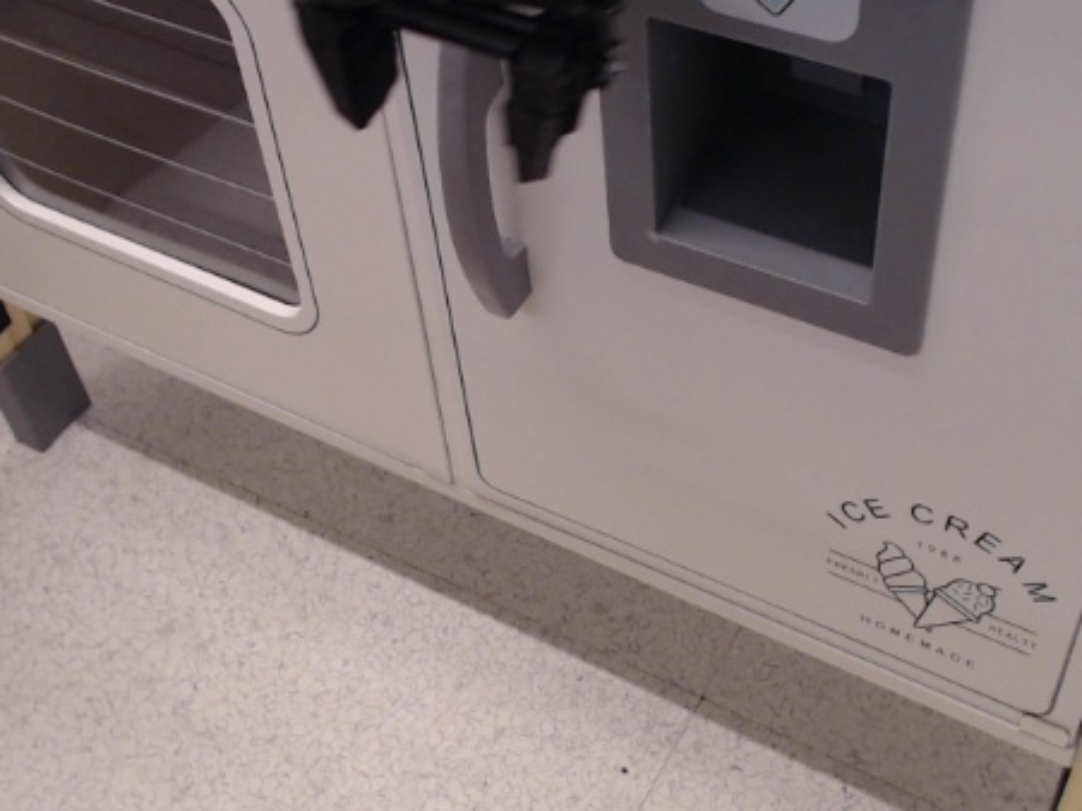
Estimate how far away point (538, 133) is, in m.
0.402
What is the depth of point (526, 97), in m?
0.391
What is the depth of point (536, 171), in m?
0.418
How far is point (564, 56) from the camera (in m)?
0.380
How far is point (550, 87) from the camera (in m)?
0.384
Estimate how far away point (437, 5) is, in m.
0.396
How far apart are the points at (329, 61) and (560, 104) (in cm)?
7.2
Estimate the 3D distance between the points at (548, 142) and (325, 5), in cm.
7.0
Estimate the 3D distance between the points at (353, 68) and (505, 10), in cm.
5.2
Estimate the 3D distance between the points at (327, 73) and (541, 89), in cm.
7.1
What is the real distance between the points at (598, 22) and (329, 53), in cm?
8.6
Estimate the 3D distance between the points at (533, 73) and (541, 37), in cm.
1.0
